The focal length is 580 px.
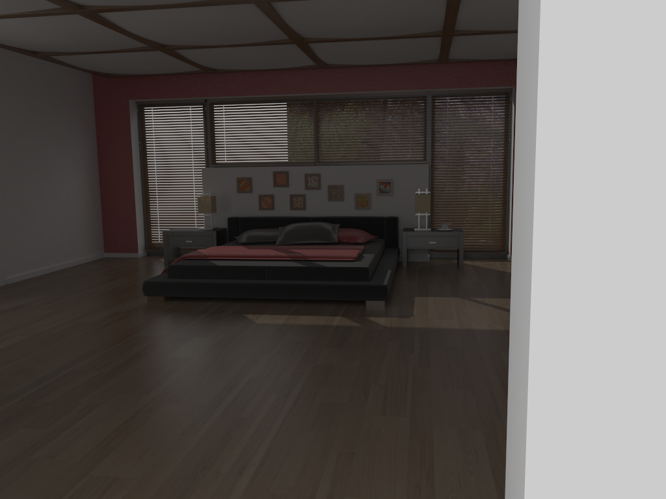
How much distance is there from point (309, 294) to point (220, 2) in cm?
238

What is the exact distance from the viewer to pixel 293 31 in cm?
508

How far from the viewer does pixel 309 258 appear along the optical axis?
5358 millimetres

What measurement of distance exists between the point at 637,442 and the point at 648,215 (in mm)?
345

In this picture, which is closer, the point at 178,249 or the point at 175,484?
the point at 175,484

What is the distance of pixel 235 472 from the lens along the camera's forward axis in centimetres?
221

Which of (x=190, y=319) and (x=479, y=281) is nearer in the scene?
(x=190, y=319)

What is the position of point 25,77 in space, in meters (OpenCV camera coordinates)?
(-3.39, -1.89, 6.35)

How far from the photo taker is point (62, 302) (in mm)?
5189

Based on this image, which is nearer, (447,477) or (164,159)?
(447,477)

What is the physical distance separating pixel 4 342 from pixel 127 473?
2.32m

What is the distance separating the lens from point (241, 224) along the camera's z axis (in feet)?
23.9

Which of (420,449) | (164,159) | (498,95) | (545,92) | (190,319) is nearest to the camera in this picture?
(545,92)

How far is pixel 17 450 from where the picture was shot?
2.41 metres

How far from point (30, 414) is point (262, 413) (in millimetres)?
1118

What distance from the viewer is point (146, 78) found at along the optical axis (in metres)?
7.52

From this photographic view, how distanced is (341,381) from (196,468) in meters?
1.08

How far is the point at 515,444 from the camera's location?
1004mm

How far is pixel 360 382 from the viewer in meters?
3.13

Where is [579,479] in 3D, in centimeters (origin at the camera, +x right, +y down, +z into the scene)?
(38, 36, 90)

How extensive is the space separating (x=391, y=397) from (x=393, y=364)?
513mm

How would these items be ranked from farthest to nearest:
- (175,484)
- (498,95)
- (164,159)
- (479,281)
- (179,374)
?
1. (164,159)
2. (498,95)
3. (479,281)
4. (179,374)
5. (175,484)

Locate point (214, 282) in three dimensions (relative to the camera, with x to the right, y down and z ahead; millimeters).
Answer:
(-1033, 293, 5047)
